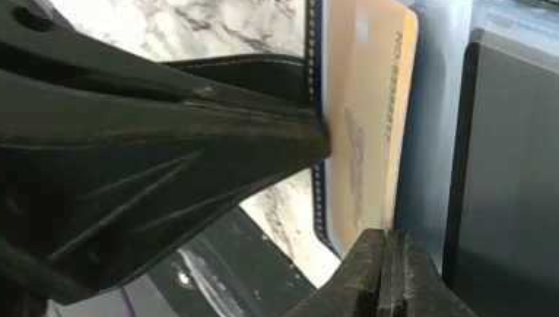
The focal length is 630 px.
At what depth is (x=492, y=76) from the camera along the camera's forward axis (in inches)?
4.67

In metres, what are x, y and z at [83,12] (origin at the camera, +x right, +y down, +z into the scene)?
(-0.106, -0.082, 0.387)

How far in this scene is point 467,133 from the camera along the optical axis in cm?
12.8

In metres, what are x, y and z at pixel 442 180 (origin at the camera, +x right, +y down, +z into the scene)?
(0.037, 0.005, 0.138)

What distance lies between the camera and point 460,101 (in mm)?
127

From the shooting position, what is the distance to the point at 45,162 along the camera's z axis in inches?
6.63

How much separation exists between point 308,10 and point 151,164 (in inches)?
2.37

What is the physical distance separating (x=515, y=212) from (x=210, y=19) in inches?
6.32

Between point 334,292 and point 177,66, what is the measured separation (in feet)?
0.408

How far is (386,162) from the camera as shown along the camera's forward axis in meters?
0.152

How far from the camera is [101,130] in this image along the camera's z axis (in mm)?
155

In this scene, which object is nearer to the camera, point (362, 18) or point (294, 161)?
point (362, 18)

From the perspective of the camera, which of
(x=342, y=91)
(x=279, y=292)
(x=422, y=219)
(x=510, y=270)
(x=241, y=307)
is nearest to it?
(x=510, y=270)

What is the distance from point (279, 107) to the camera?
0.602 feet

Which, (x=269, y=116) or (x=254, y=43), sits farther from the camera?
(x=254, y=43)

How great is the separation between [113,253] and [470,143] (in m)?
0.111

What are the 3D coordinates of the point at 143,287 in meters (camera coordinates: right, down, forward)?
(-0.084, 0.083, 0.434)

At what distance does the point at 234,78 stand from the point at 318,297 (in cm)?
11.6

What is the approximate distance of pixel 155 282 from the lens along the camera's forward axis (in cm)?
40.8

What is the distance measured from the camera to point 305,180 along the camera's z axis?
221mm

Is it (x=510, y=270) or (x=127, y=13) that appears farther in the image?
(x=127, y=13)

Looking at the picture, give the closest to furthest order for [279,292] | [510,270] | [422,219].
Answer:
[510,270], [422,219], [279,292]

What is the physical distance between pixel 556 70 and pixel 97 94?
107 mm
